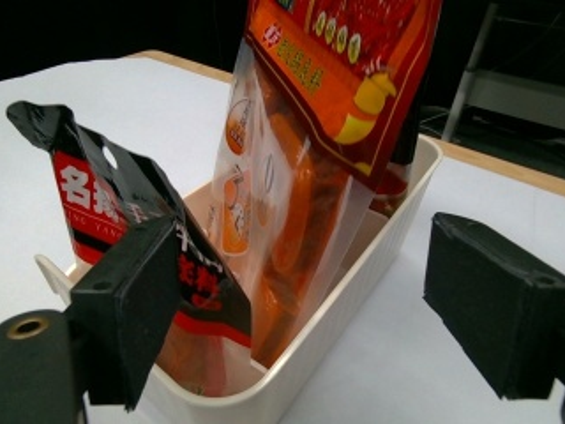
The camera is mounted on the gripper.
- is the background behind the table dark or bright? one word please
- dark
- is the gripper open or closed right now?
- it's open
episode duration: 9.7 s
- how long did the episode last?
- the episode lasted 9.7 seconds.
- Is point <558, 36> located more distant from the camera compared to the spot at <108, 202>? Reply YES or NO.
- YES.
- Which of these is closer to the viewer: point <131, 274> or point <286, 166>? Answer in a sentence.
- Comparing how far point <131, 274> and point <286, 166> are from the camera, the nearer is point <131, 274>.
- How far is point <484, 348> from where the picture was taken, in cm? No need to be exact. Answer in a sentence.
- The z-distance from the camera to point <484, 348> is 8 centimetres.
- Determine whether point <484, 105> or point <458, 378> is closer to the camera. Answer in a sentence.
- Between point <484, 105> and point <458, 378>, the lens is nearest to point <458, 378>.
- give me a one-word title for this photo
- snacks
